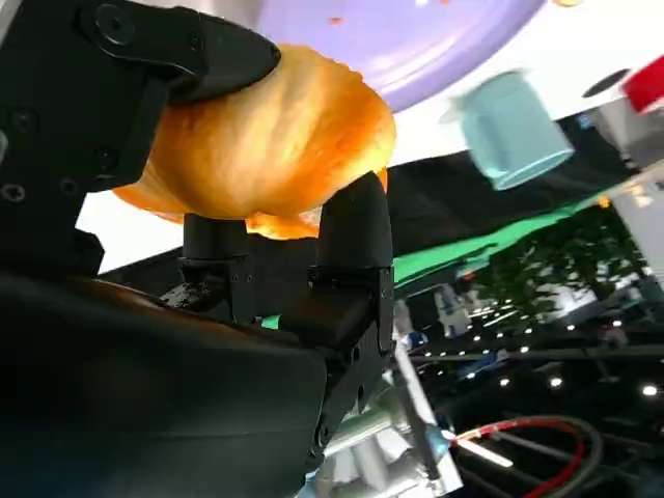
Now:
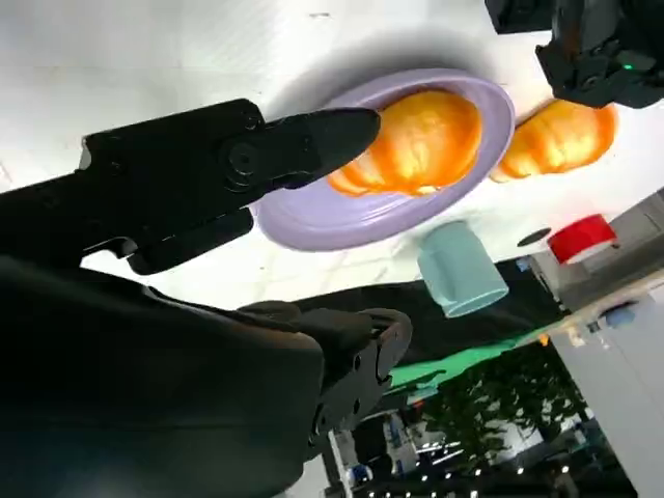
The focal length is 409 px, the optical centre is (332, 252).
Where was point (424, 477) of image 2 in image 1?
[477, 338]
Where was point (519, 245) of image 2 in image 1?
[584, 96]
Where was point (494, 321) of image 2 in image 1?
[550, 188]
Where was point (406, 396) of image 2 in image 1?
[455, 271]
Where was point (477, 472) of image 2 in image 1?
[528, 331]
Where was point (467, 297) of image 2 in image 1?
[520, 165]
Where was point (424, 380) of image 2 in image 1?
[474, 254]
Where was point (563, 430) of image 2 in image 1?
[618, 288]
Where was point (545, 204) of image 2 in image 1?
[625, 36]
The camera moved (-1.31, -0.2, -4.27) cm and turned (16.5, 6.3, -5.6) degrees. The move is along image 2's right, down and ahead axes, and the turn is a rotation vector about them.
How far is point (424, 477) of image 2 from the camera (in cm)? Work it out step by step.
Match in image 1: (477, 338)
Lens distortion: small
Without the rotation = (477, 338) rotated by (-16.5, -6.3, 5.6) degrees = (426, 481)
Disparity in y = 481 - 477 = 4 px, too small to triangulate
Depth by eye ≈ 490.4 cm
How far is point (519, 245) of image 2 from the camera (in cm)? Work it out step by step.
Match in image 1: (584, 96)
Lens distortion: small
Without the rotation = (584, 96) rotated by (-16.5, -6.3, 5.6) degrees = (521, 246)
Disparity in x = 521 - 519 = 2 px, too small to triangulate
Depth by eye ≈ 68.9 cm
